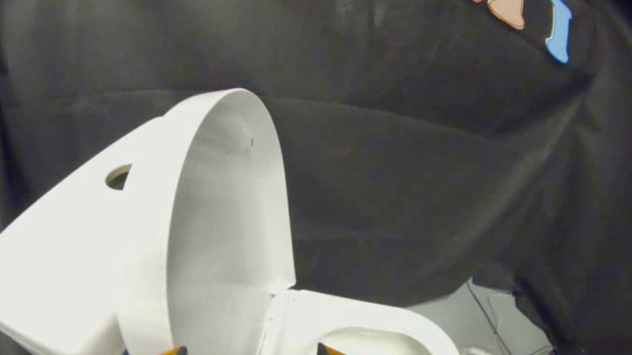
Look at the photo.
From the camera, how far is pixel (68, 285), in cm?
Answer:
I'd estimate 13.8 centimeters.
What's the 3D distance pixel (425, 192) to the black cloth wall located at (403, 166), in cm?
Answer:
~12.3 centimeters
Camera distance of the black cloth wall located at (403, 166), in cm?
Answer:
Estimated at 74.2 centimeters.
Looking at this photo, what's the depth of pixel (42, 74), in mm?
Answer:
Depth: 383 millimeters.
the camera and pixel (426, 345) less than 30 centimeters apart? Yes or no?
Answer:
no
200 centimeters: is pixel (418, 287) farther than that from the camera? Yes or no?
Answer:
no
